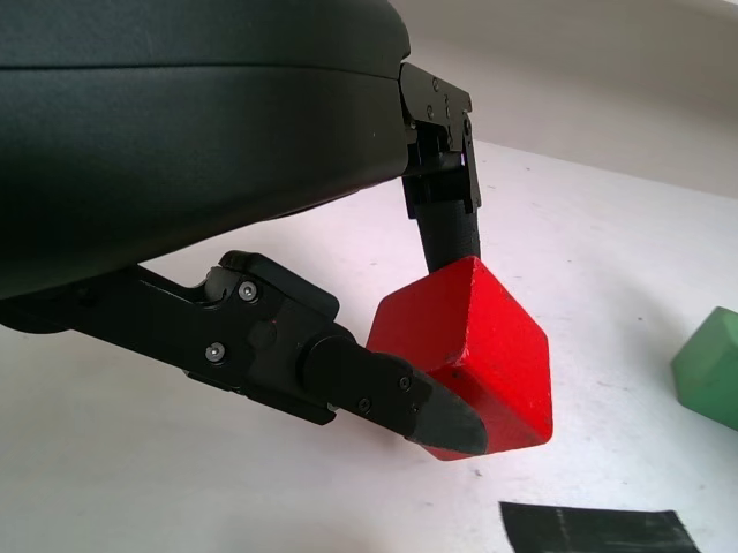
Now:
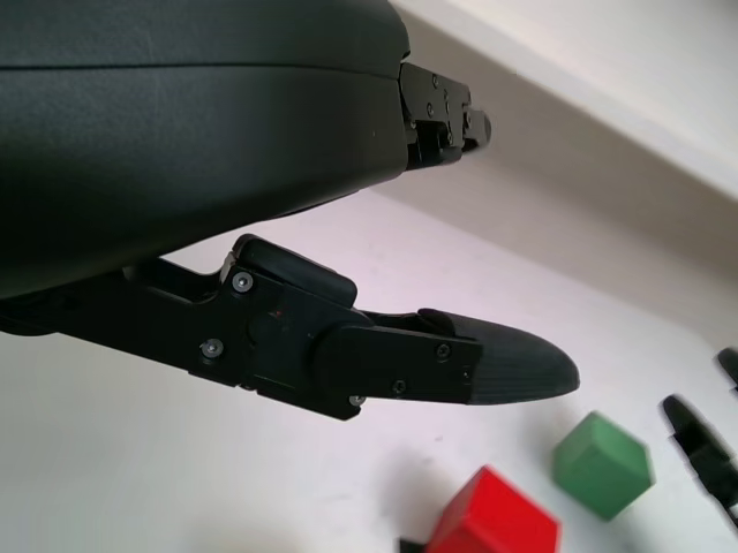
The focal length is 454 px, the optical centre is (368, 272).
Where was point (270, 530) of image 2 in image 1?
[330, 527]
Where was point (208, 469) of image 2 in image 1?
[235, 459]
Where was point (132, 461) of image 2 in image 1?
[131, 465]
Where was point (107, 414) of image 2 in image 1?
[94, 409]
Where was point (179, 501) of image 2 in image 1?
[201, 509]
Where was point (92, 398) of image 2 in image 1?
[73, 392]
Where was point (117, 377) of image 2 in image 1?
[103, 361]
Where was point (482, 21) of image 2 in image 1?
out of view
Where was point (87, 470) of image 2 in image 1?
[71, 488]
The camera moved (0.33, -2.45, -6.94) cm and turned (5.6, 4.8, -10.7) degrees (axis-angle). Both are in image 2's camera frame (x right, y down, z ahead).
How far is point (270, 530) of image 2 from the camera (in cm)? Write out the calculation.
Match in image 1: (330, 527)
Lens distortion: small
Corrected for the turn = (330, 527) rotated by (-5.6, -4.8, 10.7) degrees = (233, 577)
Parallax in y = 577 - 530 = 47 px
Pixels from centre = 577 - 272 = 305 px
Depth = (focal length · move down - pixels from centre · move ahead) / parallax = (454 · (-2.45) - 305 · (-6.94)) / 47 = (-1112.3 - (-2116.7)) / 47 = 1004.4 / 47 = 21.4 cm
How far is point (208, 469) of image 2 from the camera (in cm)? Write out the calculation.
Match in image 1: (235, 459)
Lens distortion: small
Corrected for the turn = (235, 459) rotated by (-5.6, -4.8, 10.7) degrees = (146, 486)
Parallax in x = 146 - 208 = -62 px
Pixels from centre = 146 - 368 = -222 px
Depth = (focal length · move right - pixels from centre · move ahead) / parallax = (454 · 0.33 - (-222) · (-6.94)) / (-62) = (149.82 - 1540.68) / (-62) = -1390.86 / (-62) = 22.4 cm
